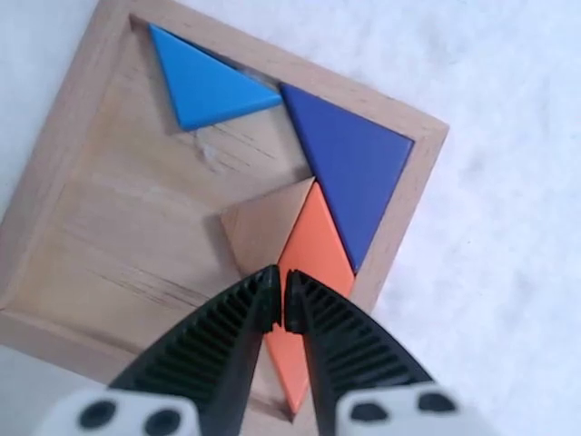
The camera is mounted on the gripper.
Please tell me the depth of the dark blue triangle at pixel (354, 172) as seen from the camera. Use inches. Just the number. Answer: 5.4
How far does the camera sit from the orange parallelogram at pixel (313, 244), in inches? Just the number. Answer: 5.3
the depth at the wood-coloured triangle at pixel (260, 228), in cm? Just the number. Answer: 13.4
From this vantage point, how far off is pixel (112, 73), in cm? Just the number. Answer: 13.8
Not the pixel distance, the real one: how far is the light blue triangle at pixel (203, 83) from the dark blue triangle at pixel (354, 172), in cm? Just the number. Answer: 5.7
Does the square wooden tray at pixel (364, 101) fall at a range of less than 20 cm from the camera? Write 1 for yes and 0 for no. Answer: 1
